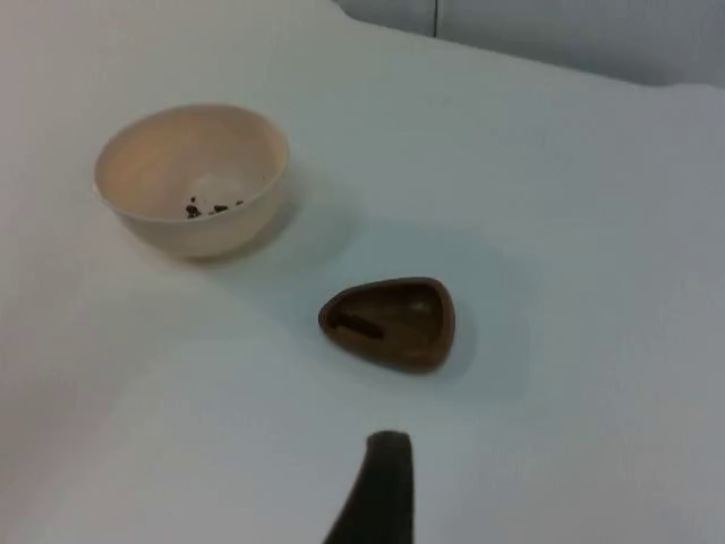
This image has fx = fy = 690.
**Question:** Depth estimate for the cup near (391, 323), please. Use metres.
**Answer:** 0.495 m

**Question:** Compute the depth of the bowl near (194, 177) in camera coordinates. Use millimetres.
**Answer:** 594 mm

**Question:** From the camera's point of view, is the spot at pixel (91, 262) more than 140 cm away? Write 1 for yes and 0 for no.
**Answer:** 0

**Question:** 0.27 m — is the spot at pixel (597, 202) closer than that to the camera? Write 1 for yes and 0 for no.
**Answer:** 0

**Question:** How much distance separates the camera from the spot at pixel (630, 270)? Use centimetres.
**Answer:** 53.0 cm

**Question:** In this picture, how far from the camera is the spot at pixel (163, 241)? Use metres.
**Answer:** 0.506 m

